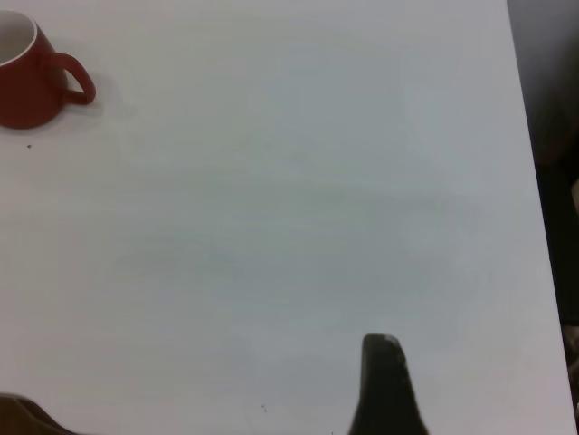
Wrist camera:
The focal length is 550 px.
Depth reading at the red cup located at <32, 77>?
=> about 526 mm
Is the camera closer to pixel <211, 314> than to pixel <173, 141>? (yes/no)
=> yes
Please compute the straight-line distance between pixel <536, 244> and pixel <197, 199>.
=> about 326 mm
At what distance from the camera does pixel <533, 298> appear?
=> about 497 mm
